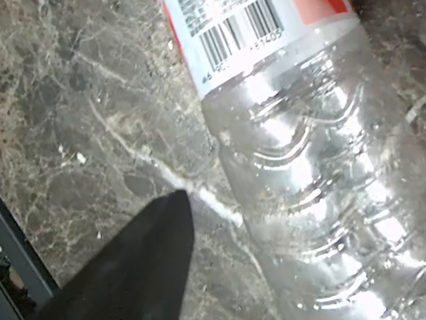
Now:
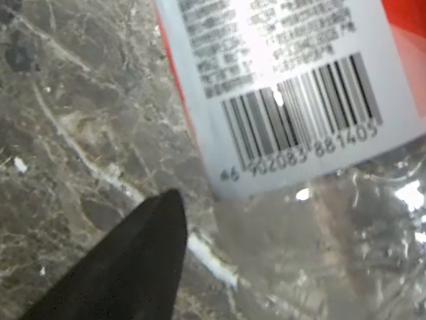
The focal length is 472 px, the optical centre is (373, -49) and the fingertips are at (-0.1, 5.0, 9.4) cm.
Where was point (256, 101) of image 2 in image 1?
[217, 31]
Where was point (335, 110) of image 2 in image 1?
[258, 27]
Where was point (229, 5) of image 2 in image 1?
out of view
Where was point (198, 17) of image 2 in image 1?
out of view
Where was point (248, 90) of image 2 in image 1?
[212, 26]
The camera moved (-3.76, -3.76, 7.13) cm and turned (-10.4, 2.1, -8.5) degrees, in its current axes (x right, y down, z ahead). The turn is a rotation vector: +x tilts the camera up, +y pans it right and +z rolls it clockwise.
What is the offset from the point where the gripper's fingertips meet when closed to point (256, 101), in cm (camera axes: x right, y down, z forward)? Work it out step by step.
Match in image 1: (217, 31)
Lens distortion: small
Corrected for the turn = (217, 31) rotated by (10.4, -2.1, 8.5) degrees = (195, -80)
Parallax in y = -80 - 101 = -181 px
Pixels from centre = -80 - (-49) = -31 px
Depth = (focal length * move down - pixels from centre * move ahead) / parallax = (472 * (-3.76) - (-31) * 7.13) / (-181) = (-1774.72 - (-221.03)) / (-181) = -1553.69 / (-181) = 8.6 cm
Right of the camera ≈ -2.1 cm
Down from the camera ≈ 2.5 cm
From the fingertips = (right, down, depth) - fingertips = (-2.1, 2.5, 8.6) - (-0.1, 5.0, 9.4) = (-2.0, -2.5, -0.8) cm
Between the fingers? no
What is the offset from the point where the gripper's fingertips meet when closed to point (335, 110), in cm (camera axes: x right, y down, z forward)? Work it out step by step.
Match in image 1: (258, 27)
Lens distortion: small
Corrected for the turn = (258, 27) rotated by (10.4, -2.1, 8.5) degrees = (237, -78)
Parallax in y = -78 - 110 = -188 px
Pixels from centre = -78 - (-49) = -29 px
Depth = (focal length * move down - pixels from centre * move ahead) / parallax = (472 * (-3.76) - (-29) * 7.13) / (-188) = (-1774.72 - (-206.77)) / (-188) = -1567.95 / (-188) = 8.3 cm
Right of the camera ≈ -0.7 cm
Down from the camera ≈ 2.6 cm
From the fingertips = (right, down, depth) - fingertips = (-0.7, 2.6, 8.3) - (-0.1, 5.0, 9.4) = (-0.6, -2.4, -1.1) cm
Between the fingers? no
